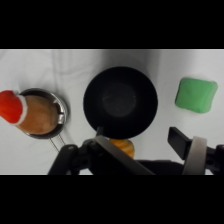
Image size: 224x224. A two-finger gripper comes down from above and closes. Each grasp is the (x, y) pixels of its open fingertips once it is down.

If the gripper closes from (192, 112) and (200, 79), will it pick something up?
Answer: Yes

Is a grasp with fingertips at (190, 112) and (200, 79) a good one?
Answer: Yes

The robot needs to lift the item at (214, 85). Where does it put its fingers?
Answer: [[189, 111], [203, 79]]

